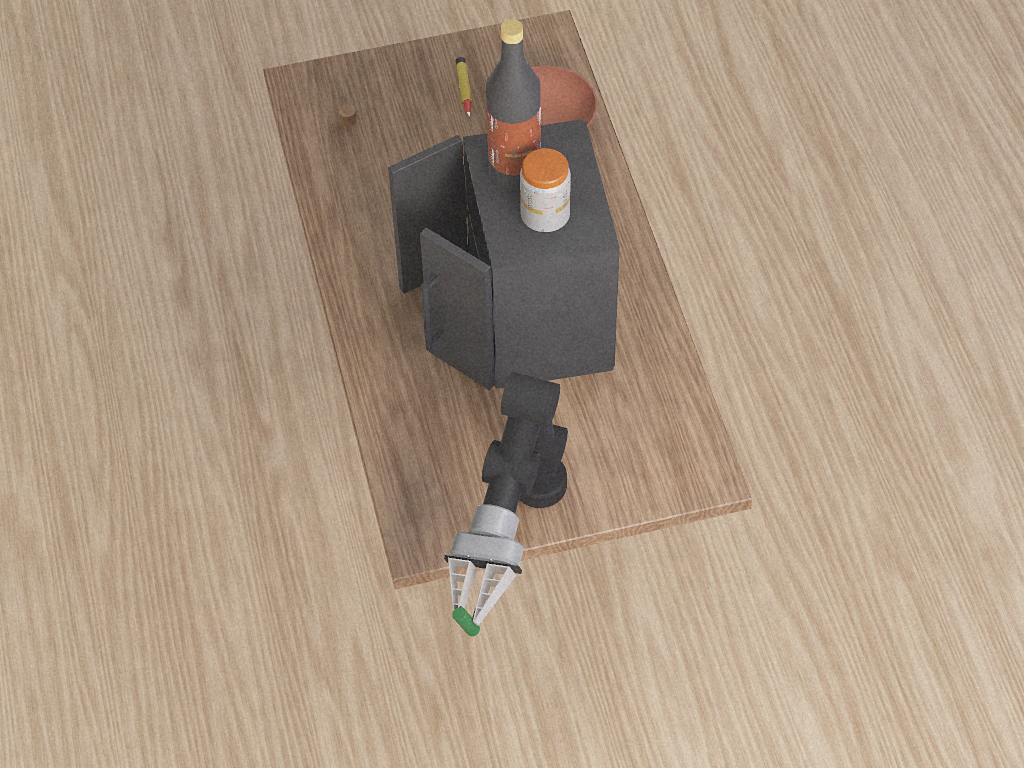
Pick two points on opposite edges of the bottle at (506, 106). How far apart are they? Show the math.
True size ≈ 7.5 cm
Edge pixels: (486, 106), (540, 106)
Apparent size = 540 − 486 = 54 px
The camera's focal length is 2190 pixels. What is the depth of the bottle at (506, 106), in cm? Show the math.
Distance = focal length × true size ÷ apparent size = 2190 × 7.5 ÷ 54 = 304.2 cm
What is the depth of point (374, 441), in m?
3.271
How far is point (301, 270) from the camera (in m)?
4.397
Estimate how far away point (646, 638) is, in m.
3.909
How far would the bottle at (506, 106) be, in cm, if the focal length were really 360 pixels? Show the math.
Distance = focal length × true size ÷ apparent size = 360 × 7.5 ÷ 54 = 50.0 cm
